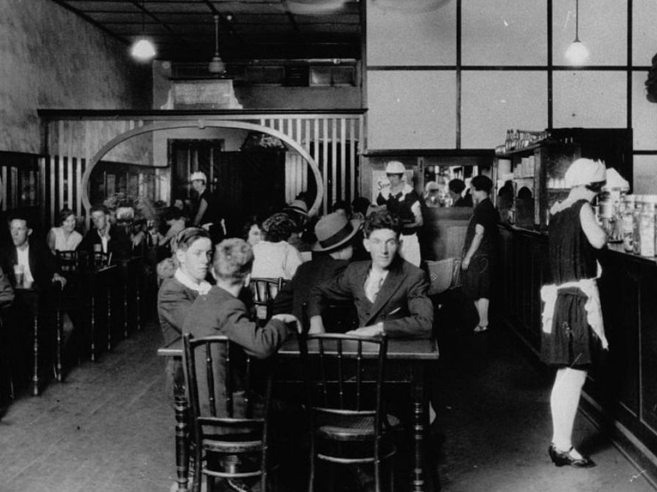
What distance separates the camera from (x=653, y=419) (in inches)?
173

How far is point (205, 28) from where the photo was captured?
40.0 ft

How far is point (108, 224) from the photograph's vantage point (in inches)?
362

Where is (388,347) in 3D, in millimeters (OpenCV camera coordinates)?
(286, 485, 3871)

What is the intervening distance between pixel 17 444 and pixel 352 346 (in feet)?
8.07

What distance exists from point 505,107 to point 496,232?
2.32 m

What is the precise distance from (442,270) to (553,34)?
4.46 m

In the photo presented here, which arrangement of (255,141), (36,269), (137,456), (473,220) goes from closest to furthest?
(137,456), (36,269), (473,220), (255,141)

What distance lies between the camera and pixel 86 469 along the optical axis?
4.55m

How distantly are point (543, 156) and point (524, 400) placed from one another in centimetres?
280

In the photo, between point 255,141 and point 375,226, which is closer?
point 375,226

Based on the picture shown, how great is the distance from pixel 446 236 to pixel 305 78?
19.5 ft

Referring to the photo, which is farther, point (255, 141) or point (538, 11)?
point (255, 141)

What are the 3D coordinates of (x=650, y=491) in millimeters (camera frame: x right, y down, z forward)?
(1689, 1292, 4269)

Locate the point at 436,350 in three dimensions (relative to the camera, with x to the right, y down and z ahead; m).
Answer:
(0.51, 0.50, 3.83)

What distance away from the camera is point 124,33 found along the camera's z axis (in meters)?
12.6

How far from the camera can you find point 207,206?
1081cm

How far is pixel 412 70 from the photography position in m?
10.2

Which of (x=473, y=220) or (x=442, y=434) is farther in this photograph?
(x=473, y=220)

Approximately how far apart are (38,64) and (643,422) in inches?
319

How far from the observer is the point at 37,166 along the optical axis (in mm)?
9687

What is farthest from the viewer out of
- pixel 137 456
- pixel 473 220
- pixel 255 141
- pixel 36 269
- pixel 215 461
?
pixel 255 141

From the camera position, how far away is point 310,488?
3754 millimetres
